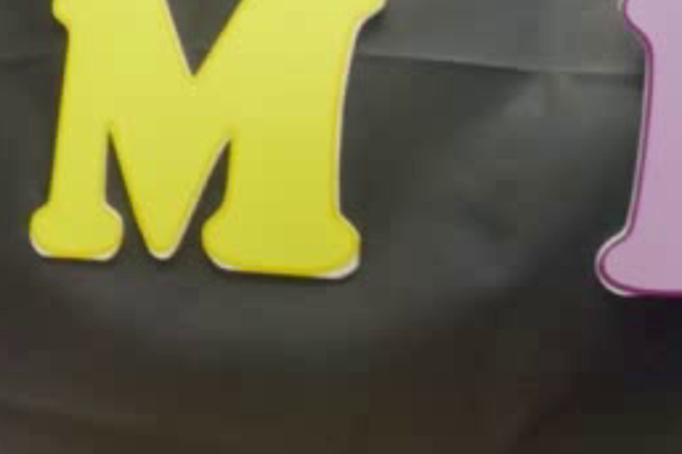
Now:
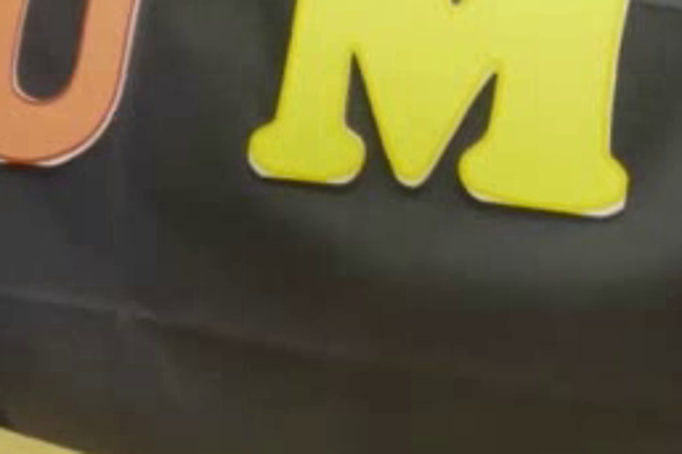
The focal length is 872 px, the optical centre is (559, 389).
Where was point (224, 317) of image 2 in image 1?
[24, 394]
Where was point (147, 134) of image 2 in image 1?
out of view
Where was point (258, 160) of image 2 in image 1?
[38, 240]
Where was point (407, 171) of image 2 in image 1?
[158, 244]
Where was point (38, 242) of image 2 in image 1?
out of view
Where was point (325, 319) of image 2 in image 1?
[107, 393]
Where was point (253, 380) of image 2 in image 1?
out of view
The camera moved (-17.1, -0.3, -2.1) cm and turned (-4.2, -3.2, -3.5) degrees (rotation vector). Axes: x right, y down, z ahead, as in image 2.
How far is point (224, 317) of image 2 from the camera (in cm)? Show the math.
In image 1: (24, 394)
Lens distortion: too large to triangulate
Depth by eye ≈ 82.8 cm
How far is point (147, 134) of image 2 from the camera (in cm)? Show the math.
In image 1: out of view, so can't triangulate
Depth by eye ≈ 77.7 cm
